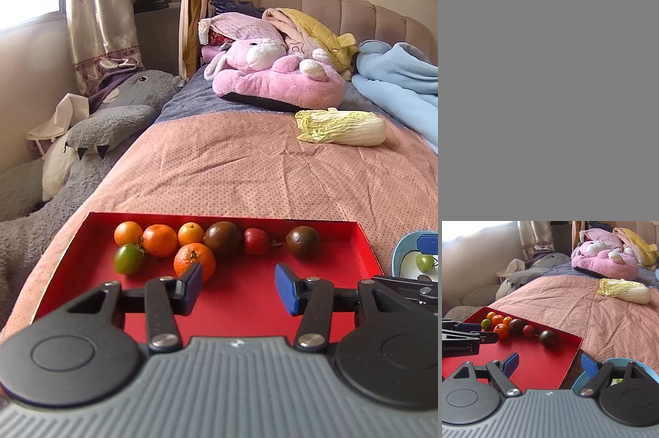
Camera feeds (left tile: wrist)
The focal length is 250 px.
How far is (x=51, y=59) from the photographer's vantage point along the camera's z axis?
0.89 meters

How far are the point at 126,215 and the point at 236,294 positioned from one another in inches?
6.01

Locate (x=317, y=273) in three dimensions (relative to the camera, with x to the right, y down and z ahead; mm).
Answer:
(107, 61, 255)

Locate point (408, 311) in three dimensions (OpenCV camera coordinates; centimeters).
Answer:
(6.0, 3.1, 5.9)

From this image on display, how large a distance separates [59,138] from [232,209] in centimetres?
95.3

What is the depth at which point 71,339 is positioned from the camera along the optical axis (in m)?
0.06

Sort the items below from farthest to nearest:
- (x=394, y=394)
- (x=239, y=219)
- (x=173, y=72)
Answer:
(x=173, y=72) → (x=239, y=219) → (x=394, y=394)

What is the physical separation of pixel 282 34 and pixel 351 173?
110.8cm

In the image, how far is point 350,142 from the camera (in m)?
0.46

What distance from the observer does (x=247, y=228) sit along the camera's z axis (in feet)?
0.92

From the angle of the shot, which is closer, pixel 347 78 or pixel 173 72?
pixel 347 78

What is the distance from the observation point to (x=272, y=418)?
3.7cm

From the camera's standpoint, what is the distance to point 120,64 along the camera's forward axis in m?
1.10

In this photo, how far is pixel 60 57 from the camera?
94.3 centimetres

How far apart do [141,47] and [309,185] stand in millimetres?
1455

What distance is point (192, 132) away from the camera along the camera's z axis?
0.48 meters

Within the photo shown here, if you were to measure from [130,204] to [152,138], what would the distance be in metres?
0.23

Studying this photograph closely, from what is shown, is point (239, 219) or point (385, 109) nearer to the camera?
point (239, 219)

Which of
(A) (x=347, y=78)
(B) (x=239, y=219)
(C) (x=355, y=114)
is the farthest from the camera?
(A) (x=347, y=78)

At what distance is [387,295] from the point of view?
75 millimetres

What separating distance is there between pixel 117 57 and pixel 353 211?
1416 millimetres

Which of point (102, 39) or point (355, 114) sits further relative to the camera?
point (102, 39)

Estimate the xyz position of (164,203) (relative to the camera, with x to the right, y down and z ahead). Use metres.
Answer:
(-0.073, -0.020, 0.333)
